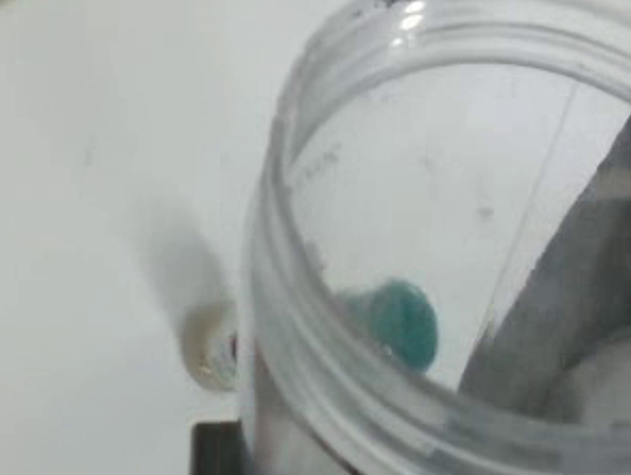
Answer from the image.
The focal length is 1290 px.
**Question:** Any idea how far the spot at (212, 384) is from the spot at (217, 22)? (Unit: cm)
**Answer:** approx 15.9 cm

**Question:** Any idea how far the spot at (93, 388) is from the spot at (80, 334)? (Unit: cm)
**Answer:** approx 2.1 cm

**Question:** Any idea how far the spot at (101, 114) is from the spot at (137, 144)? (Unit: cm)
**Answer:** approx 2.0 cm

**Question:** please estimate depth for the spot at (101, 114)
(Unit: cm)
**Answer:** Around 51.0 cm.

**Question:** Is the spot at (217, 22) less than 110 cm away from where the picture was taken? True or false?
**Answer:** True.

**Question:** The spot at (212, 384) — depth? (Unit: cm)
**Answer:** That's 51.4 cm.

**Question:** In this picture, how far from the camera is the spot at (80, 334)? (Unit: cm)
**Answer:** The depth is 48.4 cm.

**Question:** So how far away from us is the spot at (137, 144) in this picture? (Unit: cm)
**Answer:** The spot at (137, 144) sits about 52.0 cm away.

